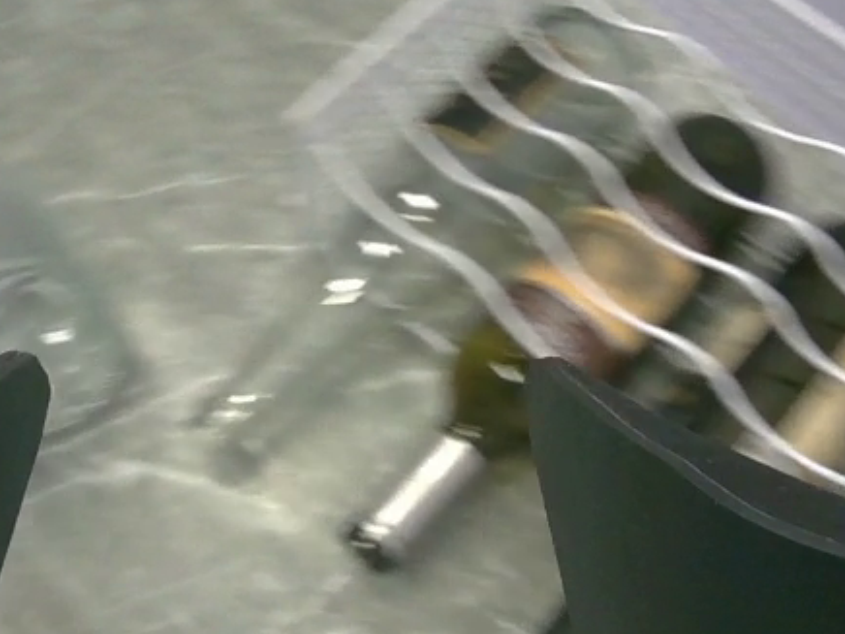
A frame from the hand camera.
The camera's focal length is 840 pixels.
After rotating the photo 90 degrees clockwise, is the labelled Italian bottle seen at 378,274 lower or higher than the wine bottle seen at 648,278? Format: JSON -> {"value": "higher"}
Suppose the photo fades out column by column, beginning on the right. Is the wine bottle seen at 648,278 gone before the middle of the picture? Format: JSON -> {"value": "yes"}
